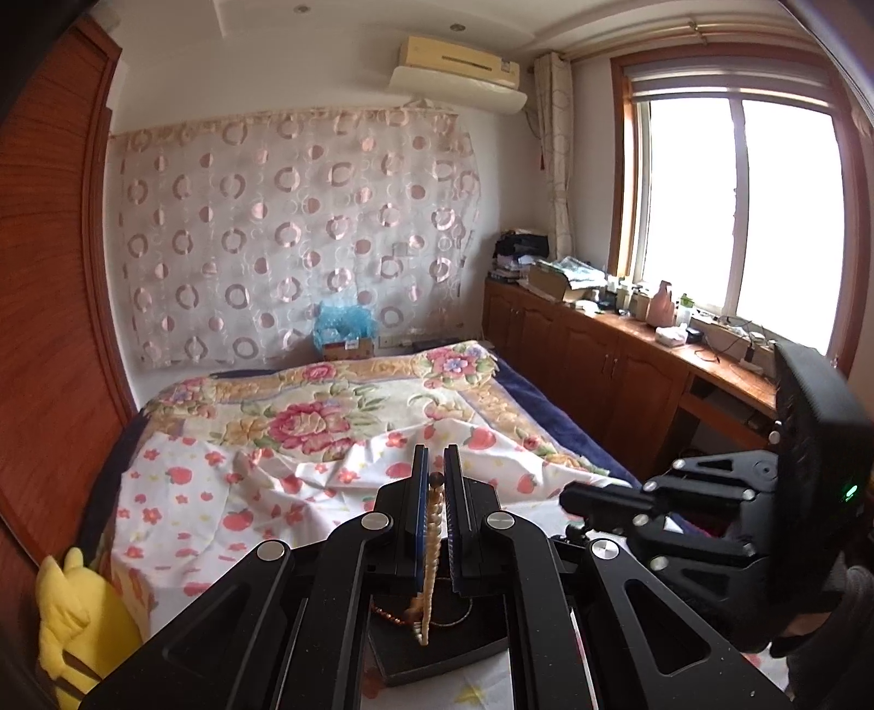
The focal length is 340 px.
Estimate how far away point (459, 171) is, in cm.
184.4
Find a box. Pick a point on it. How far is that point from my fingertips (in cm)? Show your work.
Where the fingertips would meet: at (435, 459), depth ≈ 13.1 cm
Box: at (359, 348), depth ≈ 185.5 cm
Ahead = object depth − fingertip depth = 185.5 − 13.1 = 172.4 cm
Right of the fingertips ≈ -43.1 cm
Down from the fingertips ≈ -16.3 cm
Distance = √(ahead² + right² + down²) = √(172.4² + (-43.1)² + (-16.3)²) = 178.5 cm
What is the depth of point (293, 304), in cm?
182.6
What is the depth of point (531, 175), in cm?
205.4
